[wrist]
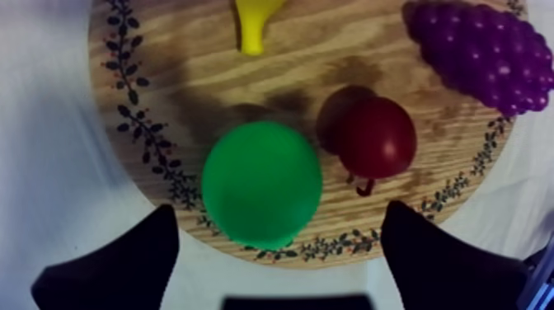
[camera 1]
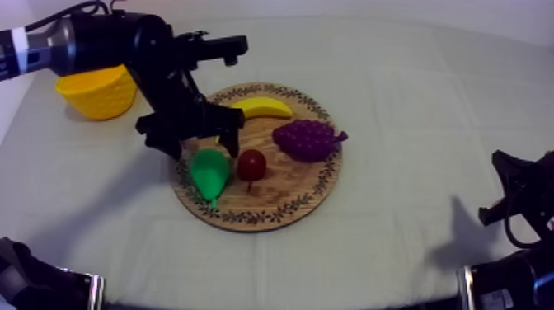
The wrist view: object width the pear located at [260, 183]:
6.5 cm
